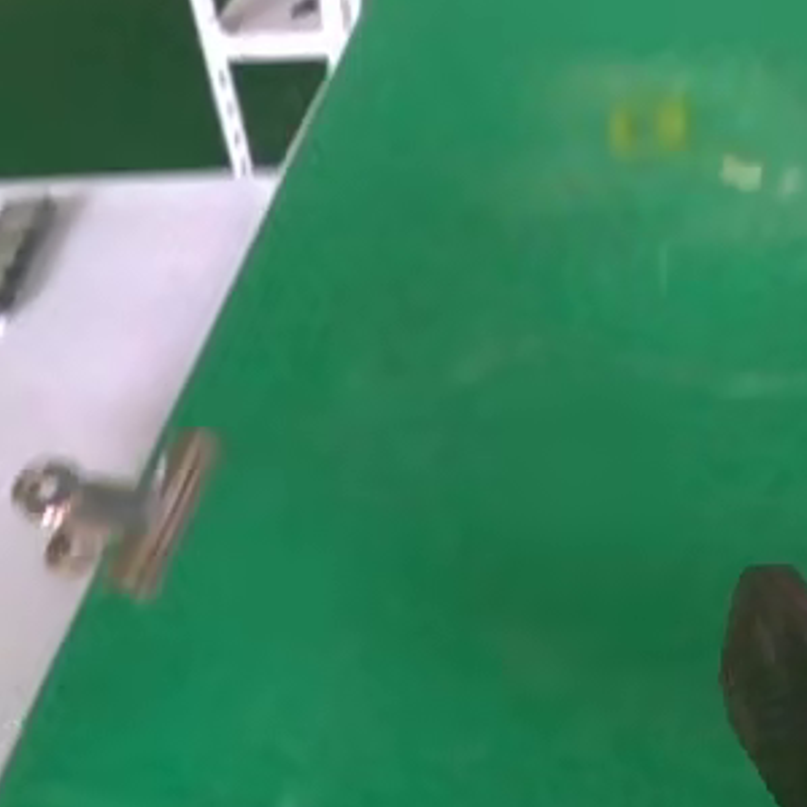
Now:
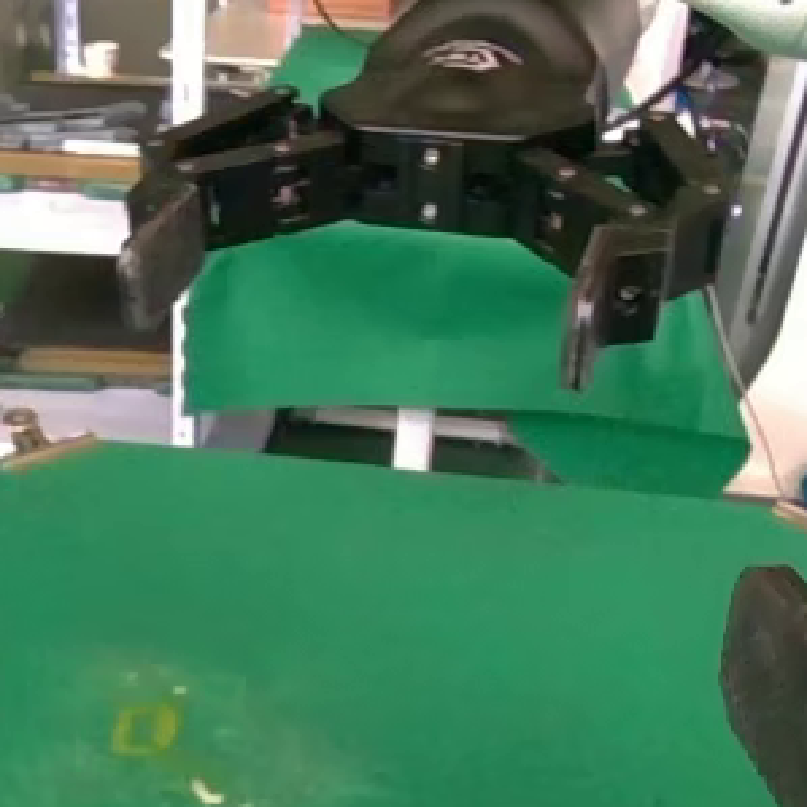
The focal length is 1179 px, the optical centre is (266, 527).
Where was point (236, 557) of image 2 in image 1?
out of view
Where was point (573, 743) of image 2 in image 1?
out of view
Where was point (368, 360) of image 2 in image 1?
out of view
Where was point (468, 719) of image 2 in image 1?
out of view
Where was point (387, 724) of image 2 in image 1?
out of view
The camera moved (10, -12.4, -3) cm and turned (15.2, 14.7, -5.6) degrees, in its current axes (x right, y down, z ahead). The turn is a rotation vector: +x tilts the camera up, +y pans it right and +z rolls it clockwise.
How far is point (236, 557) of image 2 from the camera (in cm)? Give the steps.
Match in image 1: out of view, so can't triangulate
Estimated depth ≈ 73.2 cm
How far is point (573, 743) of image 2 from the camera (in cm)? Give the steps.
Match in image 1: out of view, so can't triangulate
Estimated depth ≈ 60.3 cm
